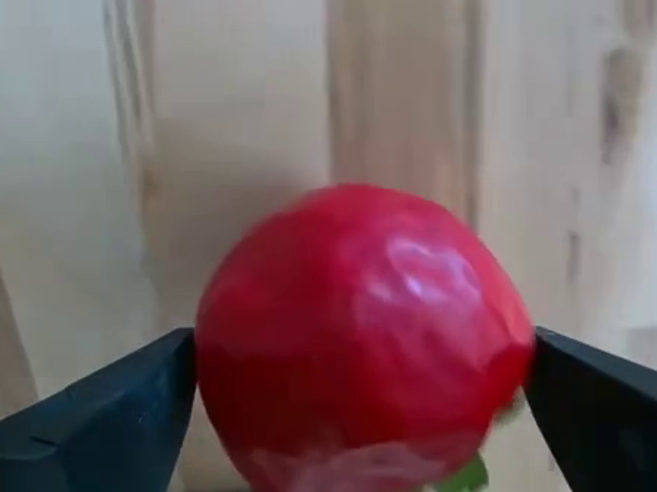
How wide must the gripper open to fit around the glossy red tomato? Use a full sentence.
Width-wise, the glossy red tomato comes in at 65 mm.
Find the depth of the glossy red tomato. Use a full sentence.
From the viewpoint of this photo, the glossy red tomato is 80 mm away.
